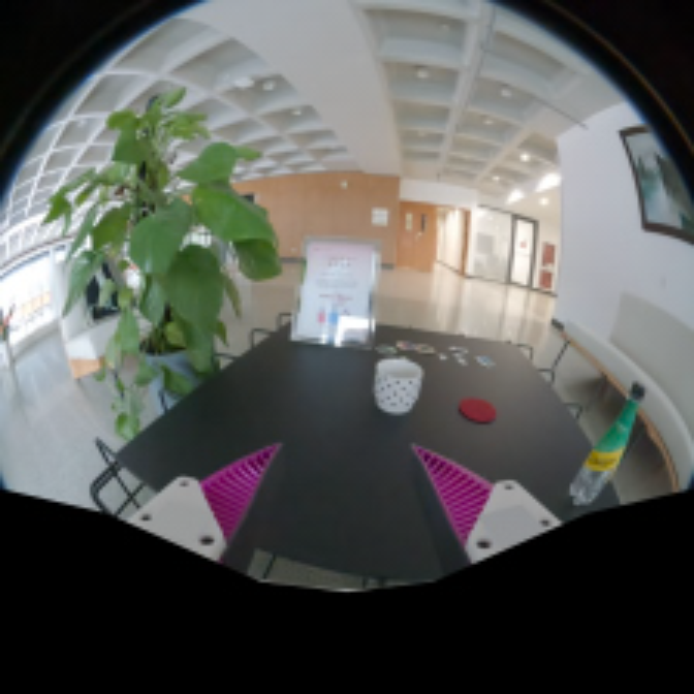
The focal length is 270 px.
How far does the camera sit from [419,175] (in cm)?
590.0

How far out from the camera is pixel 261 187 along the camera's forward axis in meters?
6.870

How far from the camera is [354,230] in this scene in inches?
268.49

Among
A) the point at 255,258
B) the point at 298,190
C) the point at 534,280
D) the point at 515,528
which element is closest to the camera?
the point at 515,528

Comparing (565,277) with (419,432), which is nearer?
(419,432)

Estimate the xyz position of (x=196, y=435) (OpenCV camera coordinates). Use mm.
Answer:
(-253, 150, 387)

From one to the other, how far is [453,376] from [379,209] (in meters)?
6.966

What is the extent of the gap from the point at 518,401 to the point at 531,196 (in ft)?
23.137

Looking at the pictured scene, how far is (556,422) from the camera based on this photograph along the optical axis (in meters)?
0.461

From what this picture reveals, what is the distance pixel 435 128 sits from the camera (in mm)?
3287

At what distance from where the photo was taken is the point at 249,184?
690.1 centimetres

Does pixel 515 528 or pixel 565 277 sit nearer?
pixel 515 528

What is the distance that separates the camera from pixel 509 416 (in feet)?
1.625

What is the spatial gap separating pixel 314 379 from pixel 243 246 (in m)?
0.524

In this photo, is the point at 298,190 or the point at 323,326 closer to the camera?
the point at 323,326

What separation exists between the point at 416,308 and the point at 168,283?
3253mm

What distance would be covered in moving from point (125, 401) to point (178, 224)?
1.595ft

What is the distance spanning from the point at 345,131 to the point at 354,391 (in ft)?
16.272

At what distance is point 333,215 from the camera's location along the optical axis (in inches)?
267.13

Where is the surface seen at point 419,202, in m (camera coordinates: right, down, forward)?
(1.933, -3.814, 6.319)

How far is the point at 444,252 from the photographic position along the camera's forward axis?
21.694 ft

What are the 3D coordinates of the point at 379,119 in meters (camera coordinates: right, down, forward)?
(0.508, -3.562, 3.079)

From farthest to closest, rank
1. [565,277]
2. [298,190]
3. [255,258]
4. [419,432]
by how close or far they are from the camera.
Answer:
[298,190]
[565,277]
[255,258]
[419,432]
